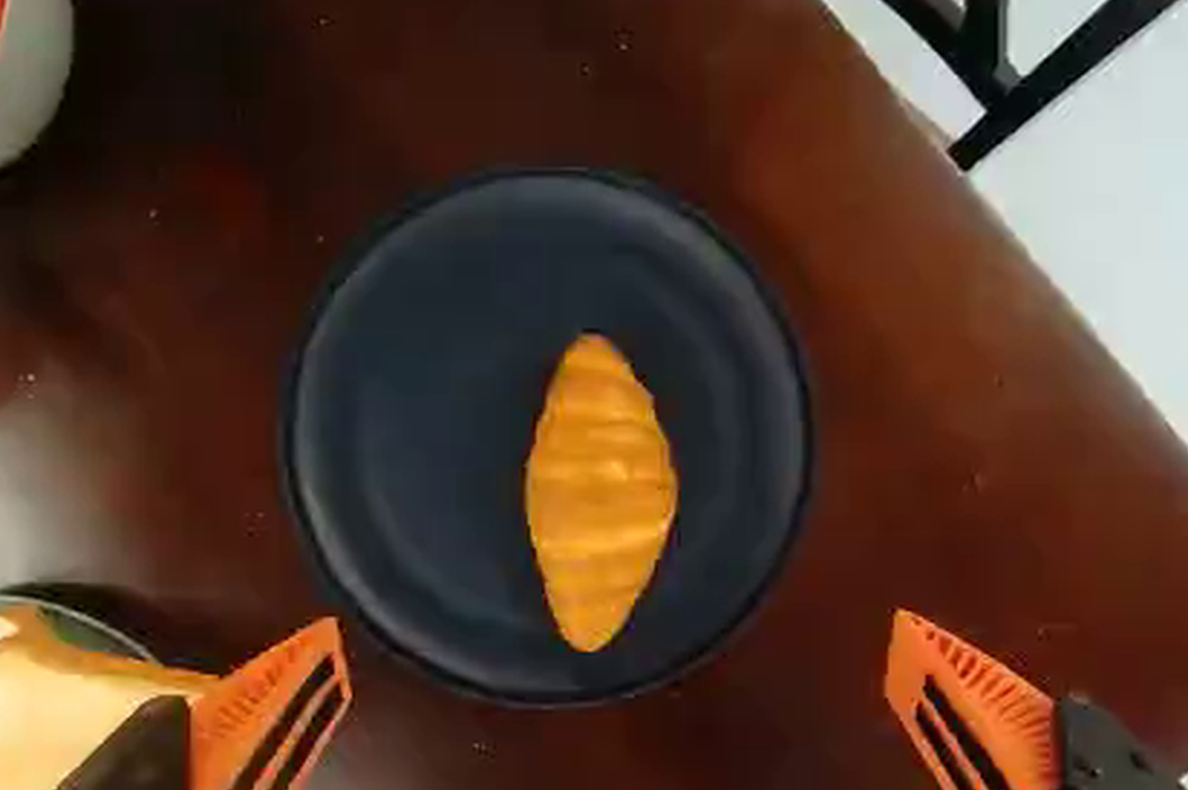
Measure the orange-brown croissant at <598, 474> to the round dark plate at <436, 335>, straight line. 11.5 centimeters.
